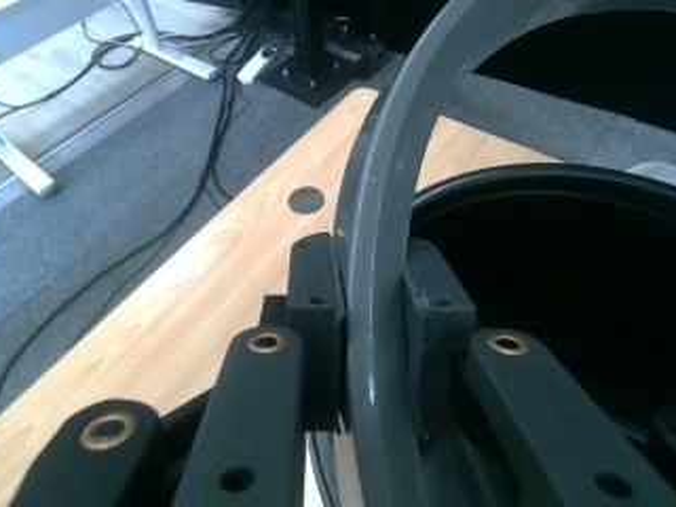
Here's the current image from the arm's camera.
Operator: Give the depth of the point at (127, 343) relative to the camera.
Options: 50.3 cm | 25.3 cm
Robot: 50.3 cm
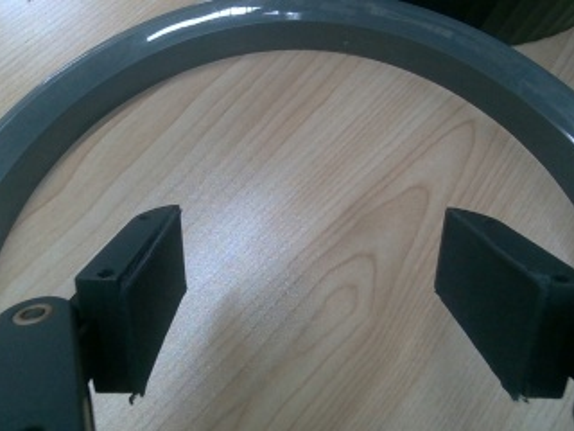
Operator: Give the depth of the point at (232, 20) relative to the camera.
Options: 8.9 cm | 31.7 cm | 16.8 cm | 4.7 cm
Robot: 16.8 cm
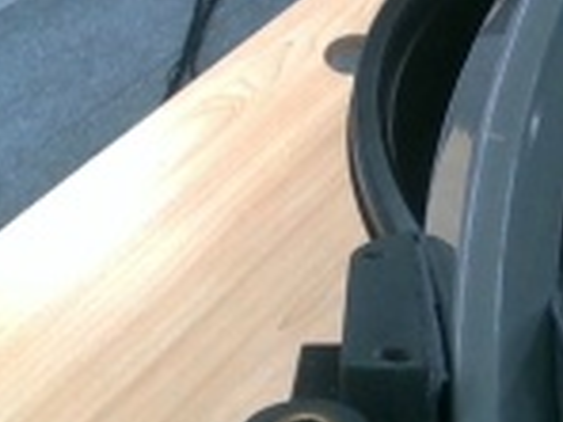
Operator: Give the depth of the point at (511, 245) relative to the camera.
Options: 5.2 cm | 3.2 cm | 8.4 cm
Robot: 8.4 cm
